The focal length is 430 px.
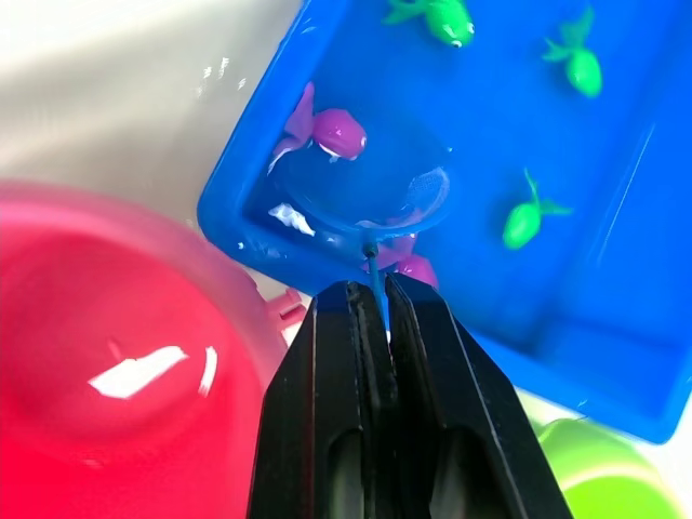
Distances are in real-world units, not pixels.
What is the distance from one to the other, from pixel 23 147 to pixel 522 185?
0.219 m

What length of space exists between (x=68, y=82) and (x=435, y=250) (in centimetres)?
17.1

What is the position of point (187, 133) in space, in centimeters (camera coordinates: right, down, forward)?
(-7.0, -5.4, 18.5)

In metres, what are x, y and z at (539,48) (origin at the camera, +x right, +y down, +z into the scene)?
(0.095, -0.103, 0.207)

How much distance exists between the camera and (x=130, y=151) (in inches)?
7.05

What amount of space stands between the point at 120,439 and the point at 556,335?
0.651ft

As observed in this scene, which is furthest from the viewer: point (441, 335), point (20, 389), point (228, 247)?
point (20, 389)

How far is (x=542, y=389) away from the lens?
14.9 cm

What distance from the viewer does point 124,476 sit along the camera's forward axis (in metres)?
0.161

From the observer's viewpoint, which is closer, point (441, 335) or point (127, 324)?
point (441, 335)

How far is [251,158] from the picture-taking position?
11.4cm

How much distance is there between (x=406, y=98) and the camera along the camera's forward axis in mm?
191

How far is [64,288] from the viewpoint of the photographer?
158 millimetres

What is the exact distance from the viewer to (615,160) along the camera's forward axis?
8.56 inches

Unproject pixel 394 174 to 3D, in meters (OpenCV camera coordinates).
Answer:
(0.021, -0.036, 0.189)

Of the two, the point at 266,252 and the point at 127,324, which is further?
the point at 127,324

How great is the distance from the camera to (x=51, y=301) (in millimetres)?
158

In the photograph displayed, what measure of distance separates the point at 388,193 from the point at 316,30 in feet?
0.260

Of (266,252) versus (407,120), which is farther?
(407,120)

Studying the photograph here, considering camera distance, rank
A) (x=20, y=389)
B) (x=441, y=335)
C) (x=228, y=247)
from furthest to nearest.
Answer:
(x=20, y=389), (x=228, y=247), (x=441, y=335)

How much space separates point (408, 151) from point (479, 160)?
3.7 centimetres

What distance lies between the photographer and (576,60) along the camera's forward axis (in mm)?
204

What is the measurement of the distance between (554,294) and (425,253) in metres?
0.073
